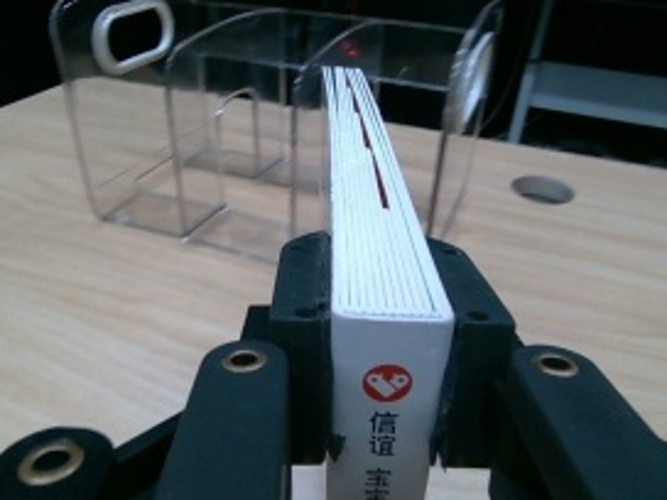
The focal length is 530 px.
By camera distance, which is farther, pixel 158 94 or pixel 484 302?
pixel 158 94

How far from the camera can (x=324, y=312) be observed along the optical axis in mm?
81

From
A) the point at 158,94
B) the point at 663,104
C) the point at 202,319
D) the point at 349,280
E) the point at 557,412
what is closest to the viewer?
the point at 557,412

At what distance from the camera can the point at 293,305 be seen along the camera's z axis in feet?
0.27

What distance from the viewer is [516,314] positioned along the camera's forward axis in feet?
1.01

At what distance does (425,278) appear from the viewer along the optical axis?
8.5 cm

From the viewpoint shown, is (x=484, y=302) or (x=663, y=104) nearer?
(x=484, y=302)

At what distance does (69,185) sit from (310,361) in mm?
412

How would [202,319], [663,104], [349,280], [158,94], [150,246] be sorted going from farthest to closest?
[663,104] → [158,94] → [150,246] → [202,319] → [349,280]

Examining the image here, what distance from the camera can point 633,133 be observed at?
2.08 meters

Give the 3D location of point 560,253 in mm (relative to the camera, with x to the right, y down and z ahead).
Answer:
(153, 3, 361)

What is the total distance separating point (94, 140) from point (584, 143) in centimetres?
218.6

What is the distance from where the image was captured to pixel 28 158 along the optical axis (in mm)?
466

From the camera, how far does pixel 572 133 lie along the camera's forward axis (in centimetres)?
217.2

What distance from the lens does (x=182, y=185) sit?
1.096 feet

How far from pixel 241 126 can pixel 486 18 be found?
0.30m

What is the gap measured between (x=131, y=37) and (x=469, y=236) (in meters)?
0.27

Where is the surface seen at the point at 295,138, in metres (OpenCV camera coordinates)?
(-0.020, -0.059, 0.284)

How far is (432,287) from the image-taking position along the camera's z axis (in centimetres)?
8.3

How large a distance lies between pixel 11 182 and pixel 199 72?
21.5cm

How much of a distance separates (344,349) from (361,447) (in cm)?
1.9

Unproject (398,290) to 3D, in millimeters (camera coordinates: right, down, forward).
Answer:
(10, 6, 81)

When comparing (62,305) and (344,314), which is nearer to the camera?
(344,314)
